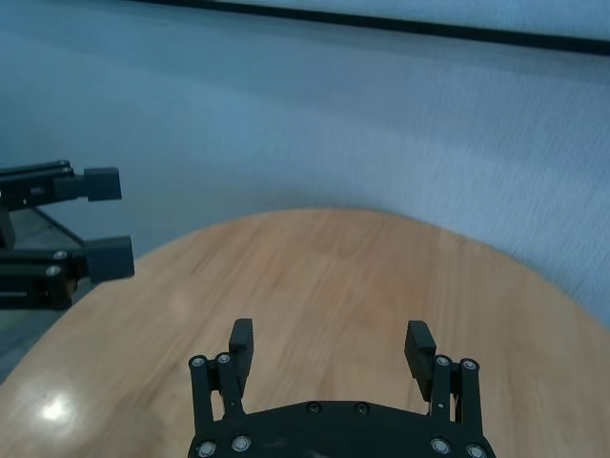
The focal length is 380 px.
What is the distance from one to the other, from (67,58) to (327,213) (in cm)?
80.0

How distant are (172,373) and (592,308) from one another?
0.479 metres

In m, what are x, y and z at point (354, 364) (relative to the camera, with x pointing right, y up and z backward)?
(0.046, -0.126, -0.354)

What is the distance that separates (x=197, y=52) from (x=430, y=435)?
26.11 inches

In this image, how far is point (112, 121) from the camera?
923mm

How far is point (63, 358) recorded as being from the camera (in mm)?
363

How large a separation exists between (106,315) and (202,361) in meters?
0.320

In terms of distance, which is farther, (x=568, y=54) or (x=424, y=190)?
(x=424, y=190)

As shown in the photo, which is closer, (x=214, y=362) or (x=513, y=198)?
(x=214, y=362)

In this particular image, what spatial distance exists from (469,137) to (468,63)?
0.266ft

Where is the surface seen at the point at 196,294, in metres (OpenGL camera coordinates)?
(-0.123, -0.072, -0.426)

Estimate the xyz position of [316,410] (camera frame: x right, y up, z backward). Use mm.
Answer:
(4, -54, -112)

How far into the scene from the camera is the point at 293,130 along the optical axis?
58.6 centimetres

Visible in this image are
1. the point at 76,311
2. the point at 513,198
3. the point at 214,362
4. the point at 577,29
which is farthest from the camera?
the point at 513,198

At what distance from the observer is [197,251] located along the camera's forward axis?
19.06 inches

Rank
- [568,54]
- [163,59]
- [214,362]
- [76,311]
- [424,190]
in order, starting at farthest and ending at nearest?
[163,59], [424,190], [76,311], [568,54], [214,362]

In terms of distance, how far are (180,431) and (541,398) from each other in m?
0.310

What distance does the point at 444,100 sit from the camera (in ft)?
1.399

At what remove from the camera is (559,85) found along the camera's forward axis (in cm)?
35.5

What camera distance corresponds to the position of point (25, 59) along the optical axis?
1.041m

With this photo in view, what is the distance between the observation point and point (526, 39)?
330mm

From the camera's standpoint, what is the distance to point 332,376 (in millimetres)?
345
